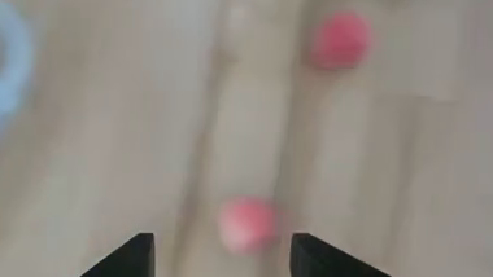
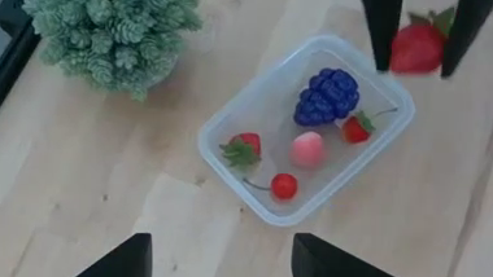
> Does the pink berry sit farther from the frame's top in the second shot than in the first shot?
Yes
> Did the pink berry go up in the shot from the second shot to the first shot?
Yes
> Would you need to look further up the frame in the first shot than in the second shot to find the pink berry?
Yes
